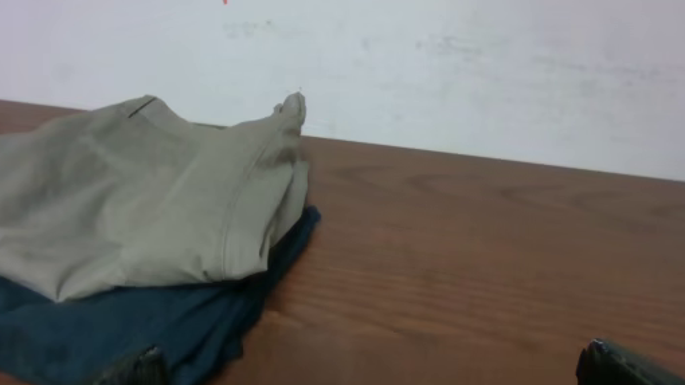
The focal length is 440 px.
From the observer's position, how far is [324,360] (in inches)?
11.51

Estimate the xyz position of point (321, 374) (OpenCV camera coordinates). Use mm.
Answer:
(-13, 120, 283)

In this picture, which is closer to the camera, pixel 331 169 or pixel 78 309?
pixel 78 309

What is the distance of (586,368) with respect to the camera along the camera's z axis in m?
0.09

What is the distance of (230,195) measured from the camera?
294 millimetres

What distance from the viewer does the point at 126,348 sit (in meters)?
0.25

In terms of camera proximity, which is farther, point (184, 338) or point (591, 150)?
point (591, 150)

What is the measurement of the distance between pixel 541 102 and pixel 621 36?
0.12 metres

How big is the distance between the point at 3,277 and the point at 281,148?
0.20 m

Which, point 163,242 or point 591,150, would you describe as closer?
point 163,242

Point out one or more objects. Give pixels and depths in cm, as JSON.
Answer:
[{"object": "blue garment", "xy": [105, 322], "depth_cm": 25.7}, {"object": "shorts", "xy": [105, 196], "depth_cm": 33.8}]

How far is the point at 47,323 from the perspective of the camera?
25.5 centimetres

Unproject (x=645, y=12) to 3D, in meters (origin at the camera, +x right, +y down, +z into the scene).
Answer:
(0.366, -0.218, 0.505)

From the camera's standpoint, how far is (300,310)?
33.2cm

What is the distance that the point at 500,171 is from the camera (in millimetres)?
579

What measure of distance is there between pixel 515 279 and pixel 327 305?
0.17 m

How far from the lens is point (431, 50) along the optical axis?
0.55 metres

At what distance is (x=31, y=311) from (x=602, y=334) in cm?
39.7
